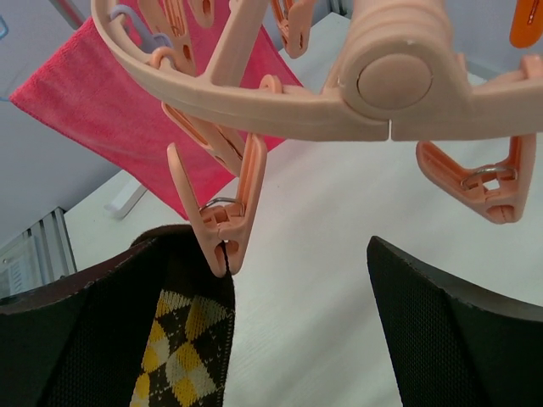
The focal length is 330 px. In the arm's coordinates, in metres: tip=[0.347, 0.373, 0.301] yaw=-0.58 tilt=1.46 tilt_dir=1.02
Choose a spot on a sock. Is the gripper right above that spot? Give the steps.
Sock: at (178, 351)
Where the gripper would land: (266, 243)
Error right in the picture ≈ -0.044 m
Error up in the picture ≈ -0.042 m
Picture right, in the arm's axes = (cos(yaw), sin(yaw)) = (cos(-0.58), sin(-0.58)) = (0.836, -0.548)
Picture up, in the arm's axes = (-sin(yaw), cos(yaw)) = (0.548, 0.836)
Move = error right × picture right + error up × picture up = -0.044 × (0.836, -0.548) + (-0.042) × (0.548, 0.836) = (-0.060, -0.011) m
Goal = tip + move = (0.347, 0.373) + (-0.060, -0.011) = (0.287, 0.362) m
Distance to move = √((-0.060)² + (-0.011)²) = 0.061 m
Lined up (within 0.02 m)? 0.061 ≥ 0.02, so no
